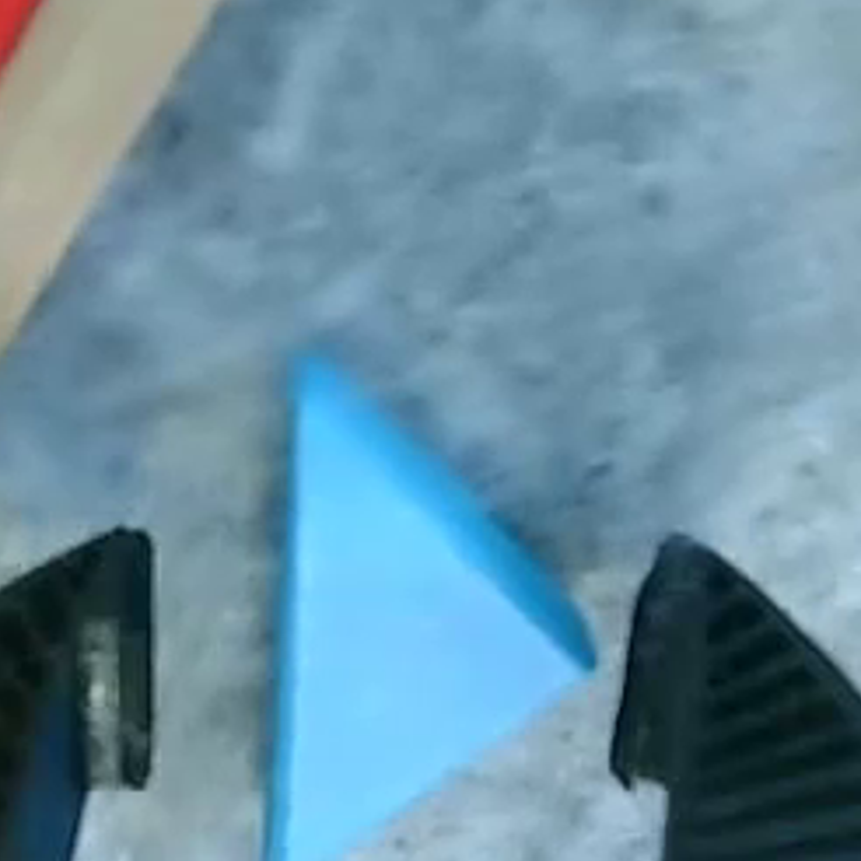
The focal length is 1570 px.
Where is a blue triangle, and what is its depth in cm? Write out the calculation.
Position in the image: (432, 638)
Edges: (283, 624), (590, 643)
Apparent span = √((590 - 283)² + (643 - 624)²) = 308 px
True span ≈ 2.4 cm
Distance from the camera = focal length × true span / apparent span = 1570 × 2.4 / 308 = 12.2 cm
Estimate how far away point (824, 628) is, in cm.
12.8
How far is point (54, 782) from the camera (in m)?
0.104
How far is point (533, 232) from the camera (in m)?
0.115
